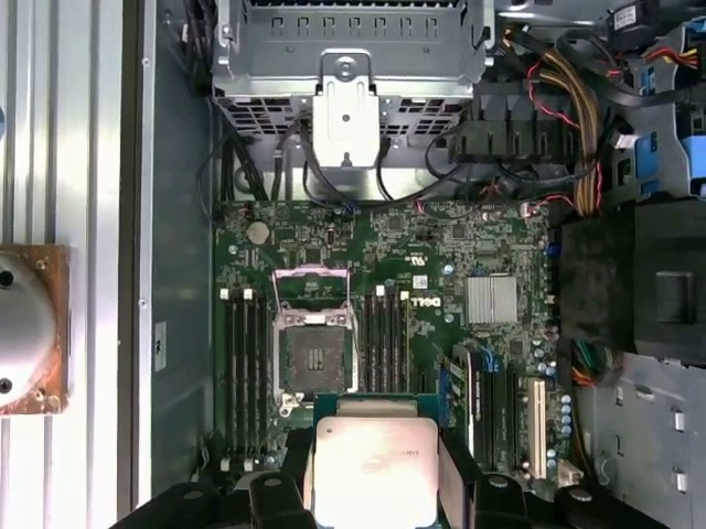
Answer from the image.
Query: Range to pixel 515,414 in m?
Result: 0.388 meters
Query: Range to the socket seen at 312,356 in m?
Result: 0.391 meters
Query: Range to the motherboard seen at 442,254 in m?
Result: 0.398 meters
Query: Range to the drive cage seen at 346,66 in m?
Result: 0.319 meters
Query: Range to pixel 480,328 in m?
Result: 0.396 meters
Query: Range to pixel 620,354 in m?
Result: 0.330 meters
Query: Distance of pixel 113,142 from the lens in m?
Result: 0.419 meters
